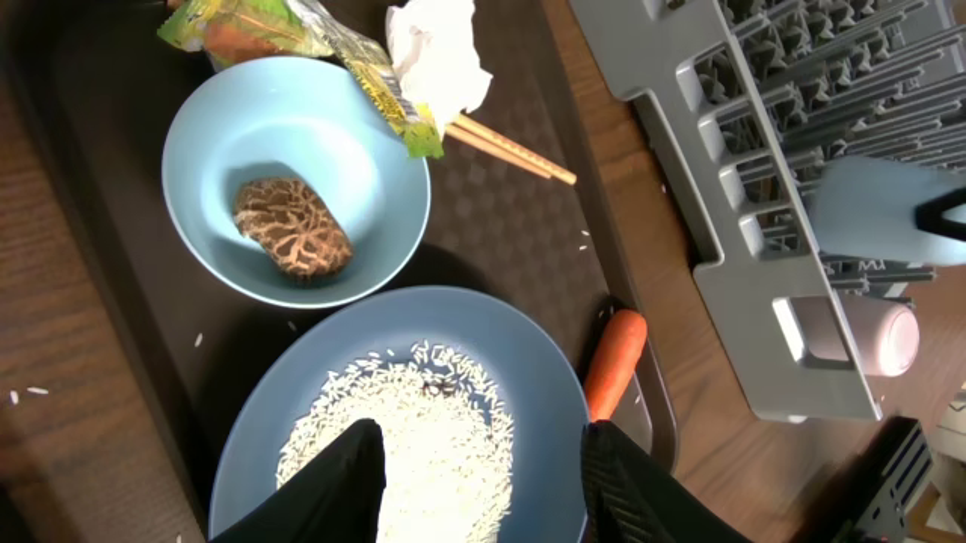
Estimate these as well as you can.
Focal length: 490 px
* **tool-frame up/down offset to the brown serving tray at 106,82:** 0.052 metres up
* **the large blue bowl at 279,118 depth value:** 0.253 metres
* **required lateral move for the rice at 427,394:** left
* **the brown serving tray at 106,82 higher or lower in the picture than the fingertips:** higher
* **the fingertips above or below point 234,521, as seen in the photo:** above
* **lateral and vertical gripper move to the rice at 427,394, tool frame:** 0.035 metres left, then 0.123 metres down
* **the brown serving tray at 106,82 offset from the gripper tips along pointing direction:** 0.182 metres
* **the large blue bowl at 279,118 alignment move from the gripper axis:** 0.107 metres left, then 0.033 metres up
